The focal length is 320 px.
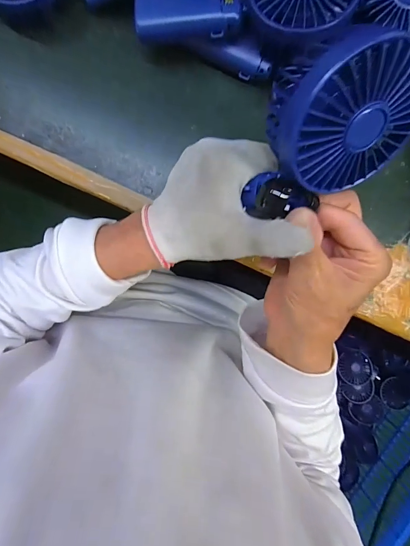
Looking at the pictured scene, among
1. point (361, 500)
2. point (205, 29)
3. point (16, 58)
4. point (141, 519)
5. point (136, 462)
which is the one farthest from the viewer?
point (361, 500)

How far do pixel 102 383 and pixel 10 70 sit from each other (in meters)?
0.32

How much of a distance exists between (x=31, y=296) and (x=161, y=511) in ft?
0.61

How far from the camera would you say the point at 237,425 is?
0.28 m

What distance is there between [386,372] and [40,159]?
0.97 metres

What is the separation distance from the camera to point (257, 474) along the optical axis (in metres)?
0.25

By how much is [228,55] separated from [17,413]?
1.131 ft

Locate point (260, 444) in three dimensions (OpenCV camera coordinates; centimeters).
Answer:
(4.5, 14.0, 27.6)

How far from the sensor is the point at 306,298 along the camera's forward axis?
0.733 ft

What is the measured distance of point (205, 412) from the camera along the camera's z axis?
0.859ft

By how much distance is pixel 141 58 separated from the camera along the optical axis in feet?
1.03

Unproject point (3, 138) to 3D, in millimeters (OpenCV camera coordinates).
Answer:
(-203, -136, 305)

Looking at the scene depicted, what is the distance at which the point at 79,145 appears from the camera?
317mm

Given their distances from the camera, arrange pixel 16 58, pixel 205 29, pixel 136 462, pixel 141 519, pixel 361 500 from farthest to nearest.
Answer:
1. pixel 361 500
2. pixel 16 58
3. pixel 205 29
4. pixel 136 462
5. pixel 141 519

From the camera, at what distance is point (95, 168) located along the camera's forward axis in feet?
1.05

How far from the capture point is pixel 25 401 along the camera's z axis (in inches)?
8.40

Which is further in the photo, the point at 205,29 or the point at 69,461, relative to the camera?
the point at 205,29

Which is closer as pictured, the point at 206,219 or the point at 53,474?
the point at 53,474

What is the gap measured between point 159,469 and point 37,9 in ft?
1.35

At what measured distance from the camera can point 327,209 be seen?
0.22 metres

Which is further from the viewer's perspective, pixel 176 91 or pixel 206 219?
pixel 176 91

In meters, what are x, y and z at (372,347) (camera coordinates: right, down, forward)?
(0.447, 0.195, 0.889)

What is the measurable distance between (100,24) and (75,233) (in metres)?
0.23
